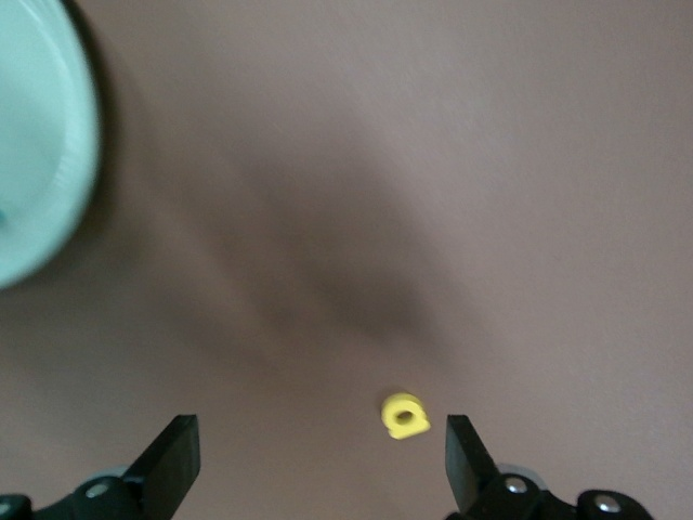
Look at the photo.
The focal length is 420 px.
Prompt: In the image seen by the wrist camera, must the arm shift upward or downward to aim at the round pale green plate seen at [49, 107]?
Response: up

Prompt: Can you confirm the round pale green plate lies to the right of the end effector? (Y/N)
Response: N

Prompt: With 5 inches more along my pointing direction, would I still be short of the round pale green plate? (Y/N)
Response: N

